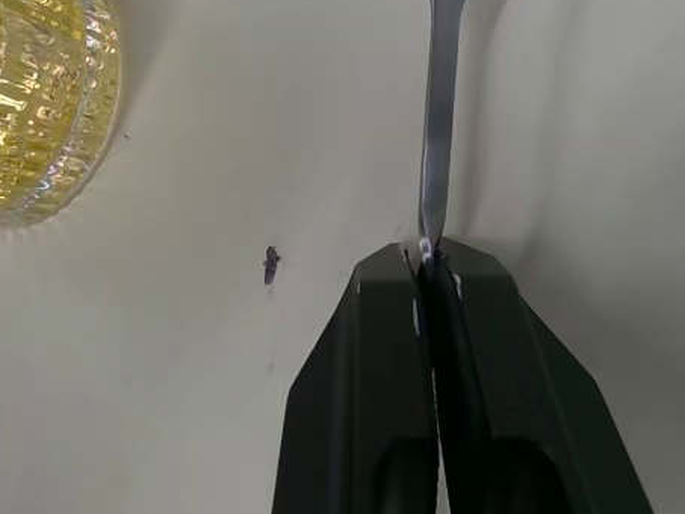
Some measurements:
Is point (x=127, y=64) less than 5.7 centimetres out from the lens? Write 1 for yes and 0 for no.
0
Tell me the distance between the camera and point (x=198, y=345).
11.9 centimetres
Which one's nearer, point (x=32, y=145) or point (x=525, y=251)?
Point (x=525, y=251)
How far is point (x=508, y=298) from me, looking through this camera?
8.1 centimetres
